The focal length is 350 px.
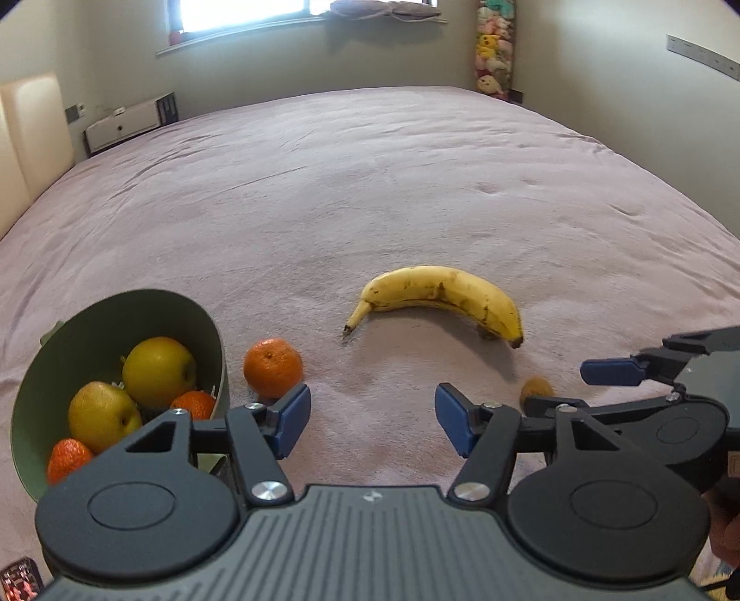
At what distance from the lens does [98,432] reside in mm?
174

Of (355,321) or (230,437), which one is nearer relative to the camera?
(230,437)

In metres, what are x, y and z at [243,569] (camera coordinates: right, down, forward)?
(-0.020, 0.041, 0.040)

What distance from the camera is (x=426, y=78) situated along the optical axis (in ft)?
6.482

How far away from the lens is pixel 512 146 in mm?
691

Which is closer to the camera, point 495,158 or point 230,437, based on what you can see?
point 230,437

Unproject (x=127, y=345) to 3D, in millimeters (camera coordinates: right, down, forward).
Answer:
(-220, 33, 252)

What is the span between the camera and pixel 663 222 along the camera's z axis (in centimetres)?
46.2

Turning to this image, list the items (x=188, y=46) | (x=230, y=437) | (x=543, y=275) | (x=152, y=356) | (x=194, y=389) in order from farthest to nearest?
(x=188, y=46)
(x=543, y=275)
(x=194, y=389)
(x=152, y=356)
(x=230, y=437)

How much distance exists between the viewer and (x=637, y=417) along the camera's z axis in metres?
0.110

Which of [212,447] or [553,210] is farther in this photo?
[553,210]

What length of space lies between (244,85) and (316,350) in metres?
2.108

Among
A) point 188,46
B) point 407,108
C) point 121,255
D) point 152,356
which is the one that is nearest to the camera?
point 152,356

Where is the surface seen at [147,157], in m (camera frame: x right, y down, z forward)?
(-0.694, -0.468, 0.826)

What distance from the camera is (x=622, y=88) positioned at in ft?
3.872

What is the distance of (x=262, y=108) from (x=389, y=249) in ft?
3.621

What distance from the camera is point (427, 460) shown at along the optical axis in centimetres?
21.9

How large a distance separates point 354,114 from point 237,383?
0.883m

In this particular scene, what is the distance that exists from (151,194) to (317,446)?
64.8cm

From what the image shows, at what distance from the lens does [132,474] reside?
2.21 inches

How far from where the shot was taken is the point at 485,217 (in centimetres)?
43.8

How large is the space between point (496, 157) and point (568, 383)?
1.732 feet

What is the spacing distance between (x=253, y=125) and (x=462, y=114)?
0.637m
